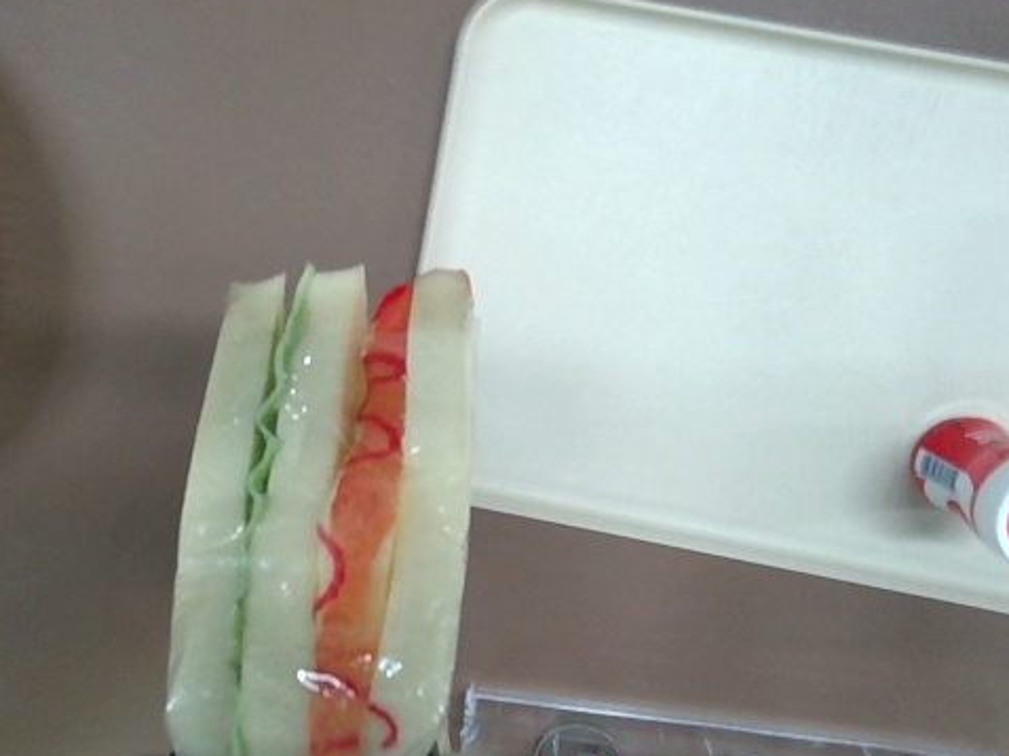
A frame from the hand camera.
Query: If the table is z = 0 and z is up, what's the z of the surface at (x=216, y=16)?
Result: 0 mm
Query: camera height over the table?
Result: 438 mm
